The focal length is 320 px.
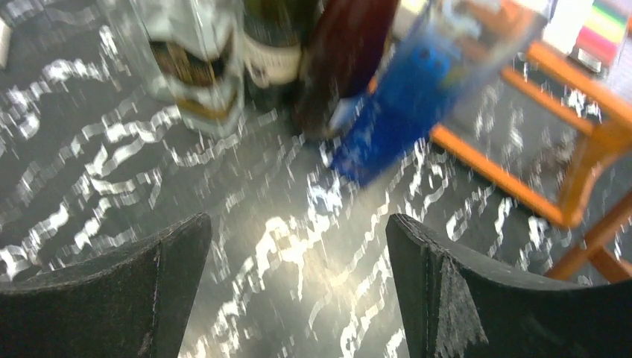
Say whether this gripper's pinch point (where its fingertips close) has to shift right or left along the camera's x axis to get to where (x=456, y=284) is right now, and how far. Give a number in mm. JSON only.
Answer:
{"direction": "right", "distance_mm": 43}

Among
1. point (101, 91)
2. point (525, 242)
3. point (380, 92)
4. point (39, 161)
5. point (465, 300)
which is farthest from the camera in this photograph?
point (525, 242)

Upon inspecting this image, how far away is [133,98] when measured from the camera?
39.2 cm

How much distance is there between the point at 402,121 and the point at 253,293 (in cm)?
23.6

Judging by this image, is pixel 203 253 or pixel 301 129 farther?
pixel 301 129

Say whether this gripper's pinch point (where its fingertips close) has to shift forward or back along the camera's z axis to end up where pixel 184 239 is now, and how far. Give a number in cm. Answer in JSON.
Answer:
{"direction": "back", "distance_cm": 3.2}

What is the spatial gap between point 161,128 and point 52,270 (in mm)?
185

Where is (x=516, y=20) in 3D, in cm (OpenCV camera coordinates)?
(10.5, -8.5, 16.8)

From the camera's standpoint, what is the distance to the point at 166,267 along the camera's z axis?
103mm

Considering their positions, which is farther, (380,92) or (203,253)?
(380,92)

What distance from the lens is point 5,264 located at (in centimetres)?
31.6

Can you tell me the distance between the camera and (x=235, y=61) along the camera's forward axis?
0.987 ft

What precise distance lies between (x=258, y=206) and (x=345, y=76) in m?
0.178

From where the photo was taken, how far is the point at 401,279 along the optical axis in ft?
0.418

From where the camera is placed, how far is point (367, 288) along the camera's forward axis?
0.375 m

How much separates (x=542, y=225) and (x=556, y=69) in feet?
0.747

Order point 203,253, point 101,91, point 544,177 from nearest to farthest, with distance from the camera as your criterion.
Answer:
point 203,253 < point 101,91 < point 544,177

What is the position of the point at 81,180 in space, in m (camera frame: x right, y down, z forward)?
(-0.259, -0.002, 0.353)

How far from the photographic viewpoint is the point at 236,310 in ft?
1.124

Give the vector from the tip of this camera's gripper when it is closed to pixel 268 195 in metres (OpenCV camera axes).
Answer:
(-0.049, -0.002, 0.238)

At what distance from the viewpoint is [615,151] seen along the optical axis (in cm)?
42.0

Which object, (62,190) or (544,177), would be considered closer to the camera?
(62,190)

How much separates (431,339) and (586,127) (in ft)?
1.832

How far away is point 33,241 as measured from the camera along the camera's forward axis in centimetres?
32.6

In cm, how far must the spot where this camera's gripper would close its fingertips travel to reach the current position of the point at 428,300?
6.8

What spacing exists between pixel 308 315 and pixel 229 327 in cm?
8.5

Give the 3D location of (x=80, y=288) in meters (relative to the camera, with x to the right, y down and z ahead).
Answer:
(-0.049, 0.022, 0.066)
